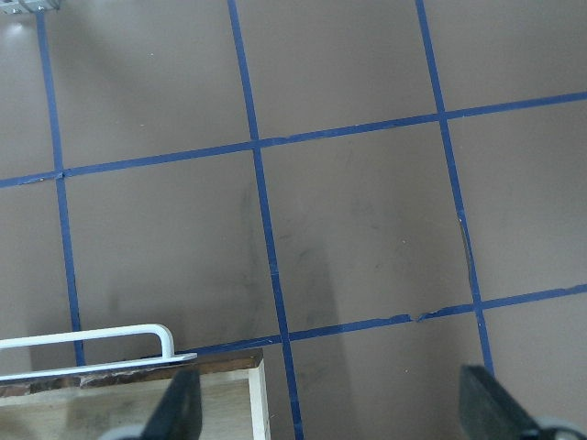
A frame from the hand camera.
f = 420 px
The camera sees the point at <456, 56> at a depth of 21.5 inches.
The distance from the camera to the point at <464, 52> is 21.5 inches.
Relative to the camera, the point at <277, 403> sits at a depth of 19.9 inches.
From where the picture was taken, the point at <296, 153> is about 20.9 inches away.
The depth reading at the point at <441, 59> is 21.4 inches.
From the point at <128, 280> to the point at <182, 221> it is 3.8 inches.
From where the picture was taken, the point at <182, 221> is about 20.5 inches away.
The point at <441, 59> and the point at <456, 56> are 0.8 inches apart.
